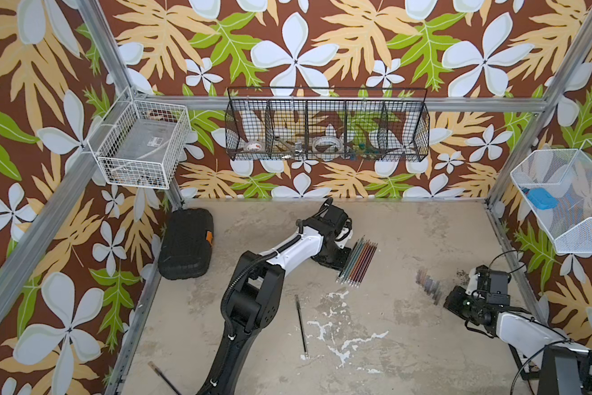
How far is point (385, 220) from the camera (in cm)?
120.2
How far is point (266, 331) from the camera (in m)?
0.92
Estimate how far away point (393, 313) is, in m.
0.95
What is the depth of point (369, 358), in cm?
87.0
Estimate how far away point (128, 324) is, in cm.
96.3
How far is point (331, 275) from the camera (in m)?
1.02
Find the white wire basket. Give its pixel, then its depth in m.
(133, 155), 0.830 m
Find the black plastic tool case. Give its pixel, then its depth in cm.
(186, 246), 101.9 cm
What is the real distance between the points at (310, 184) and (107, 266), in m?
0.69
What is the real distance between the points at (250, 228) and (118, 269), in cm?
41.5
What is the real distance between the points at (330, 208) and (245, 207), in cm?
47.8
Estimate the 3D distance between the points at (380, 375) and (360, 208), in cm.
59.2
